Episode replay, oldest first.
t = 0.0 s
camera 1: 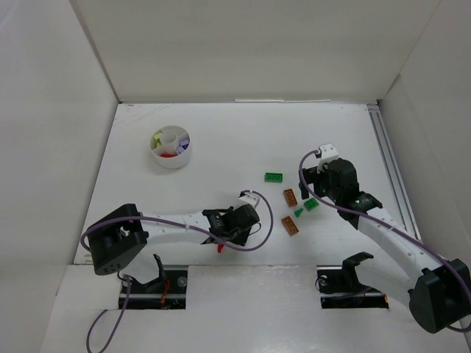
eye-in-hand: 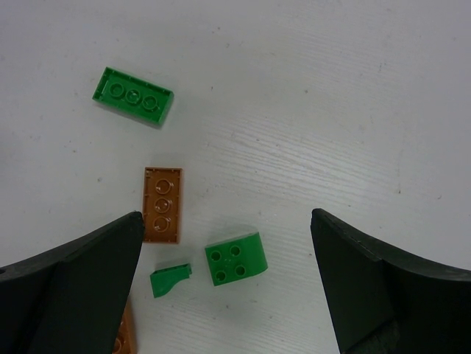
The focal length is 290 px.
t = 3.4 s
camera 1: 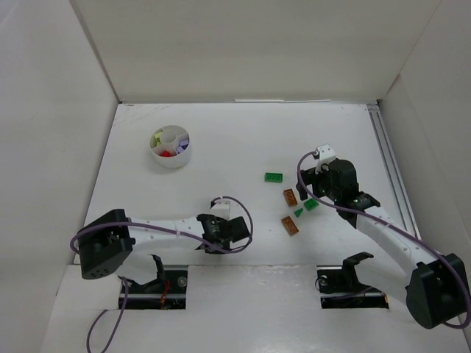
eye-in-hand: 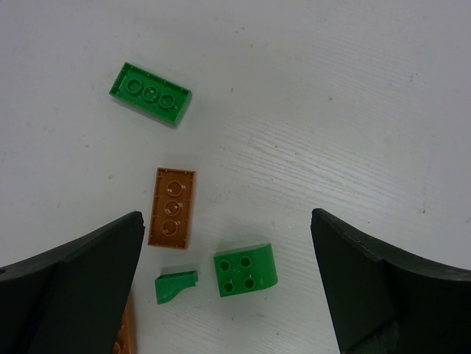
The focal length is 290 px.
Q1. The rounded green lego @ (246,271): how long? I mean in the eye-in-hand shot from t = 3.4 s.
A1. 4.8 centimetres

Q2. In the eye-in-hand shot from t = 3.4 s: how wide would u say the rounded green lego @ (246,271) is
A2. 3.2 centimetres

